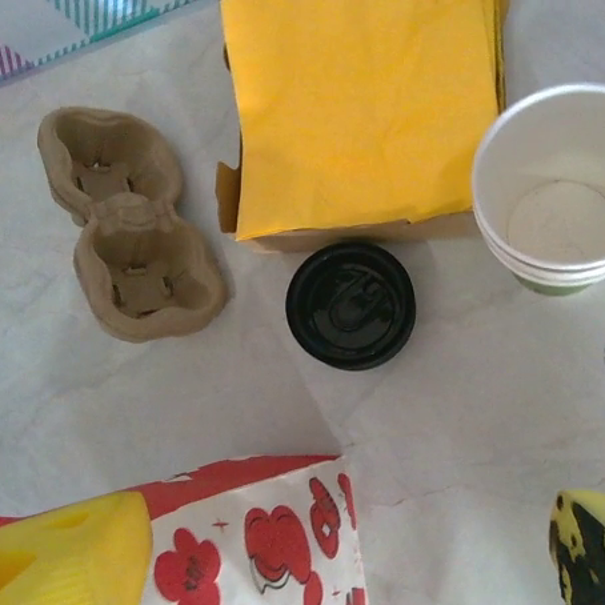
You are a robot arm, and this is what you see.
Q: With x increasing rightward, is the step dx from the image centre to the brown pulp cup carrier positive?
1. yes
2. no
A: 2
Q: Is the list [the loose black lid, the brown pulp cup carrier] already sorted by image x from largest to smallest, with x growing rightward?
1. yes
2. no
A: 1
